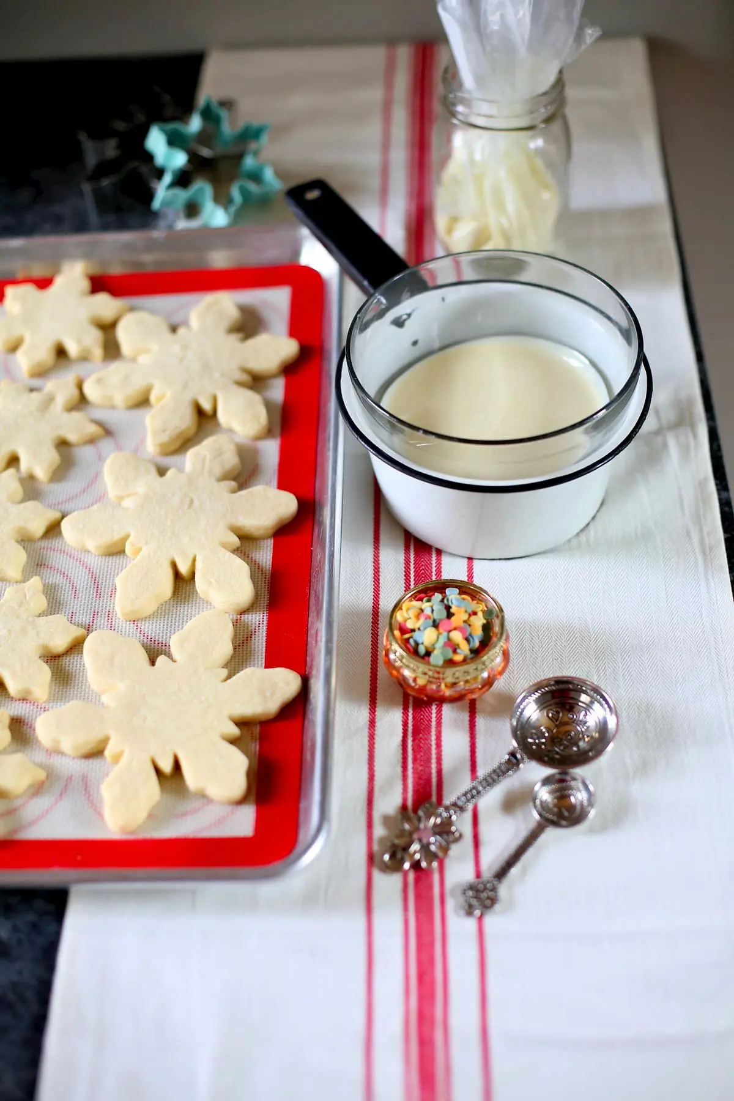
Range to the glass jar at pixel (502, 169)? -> 860 mm
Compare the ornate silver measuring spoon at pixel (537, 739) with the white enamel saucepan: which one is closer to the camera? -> The ornate silver measuring spoon
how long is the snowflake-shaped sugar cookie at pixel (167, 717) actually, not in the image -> 116 mm
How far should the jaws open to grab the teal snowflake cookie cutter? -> 85 mm
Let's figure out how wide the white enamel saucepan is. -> 144 mm
